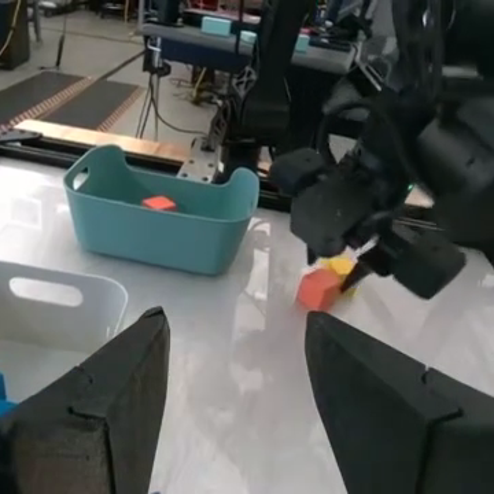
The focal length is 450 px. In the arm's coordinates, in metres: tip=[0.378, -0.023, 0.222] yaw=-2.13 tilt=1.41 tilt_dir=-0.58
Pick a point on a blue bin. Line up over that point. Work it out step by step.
Blue bin: pixel (187, 239)
Going straight down, the gripper lands: below the image
Error right in the image ≈ -0.001 m
Error up in the image ≈ 0.325 m
Image right, in the arm's axes = (cos(yaw), sin(yaw)) = (cos(-2.13), sin(-2.13)) = (-0.531, -0.848)
Image up, in the arm's axes = (-sin(yaw), cos(yaw)) = (0.848, -0.531)
Move = error right × image right + error up × image up = -0.001 × (-0.531, -0.848) + 0.325 × (0.848, -0.531) = (0.276, -0.172) m
New position = tip + move = (0.378, -0.023) + (0.276, -0.172) = (0.654, -0.195) m
Length of the move = √(0.276² + (-0.172)²) = 0.325 m
Already lined up (within 0.02 m)? 0.325 ≥ 0.02, so no
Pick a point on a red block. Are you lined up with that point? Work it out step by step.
Red block: pixel (319, 295)
Going straight down, the gripper lands: below the image
Error right in the image ≈ 0.144 m
Error up in the image ≈ 0.299 m
Image right, in the arm's axes = (cos(yaw), sin(yaw)) = (cos(-2.13), sin(-2.13)) = (-0.531, -0.848)
Image up, in the arm's axes = (-sin(yaw), cos(yaw)) = (0.848, -0.531)
Move = error right × image right + error up × image up = 0.144 × (-0.531, -0.848) + 0.299 × (0.848, -0.531) = (0.177, -0.281) m
New position = tip + move = (0.378, -0.023) + (0.177, -0.281) = (0.555, -0.304) m
Length of the move = √(0.177² + (-0.281)²) = 0.332 m
Lined up (within 0.02 m)? 0.332 ≥ 0.02, so no
